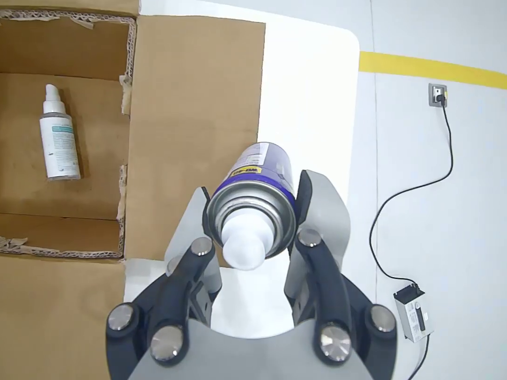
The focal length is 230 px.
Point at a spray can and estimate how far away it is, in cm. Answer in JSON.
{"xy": [250, 212], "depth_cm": 9.4}
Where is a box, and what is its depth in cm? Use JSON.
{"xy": [165, 132], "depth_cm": 21.4}
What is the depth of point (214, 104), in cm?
21.8
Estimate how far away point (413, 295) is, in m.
1.055
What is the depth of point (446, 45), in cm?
120.1
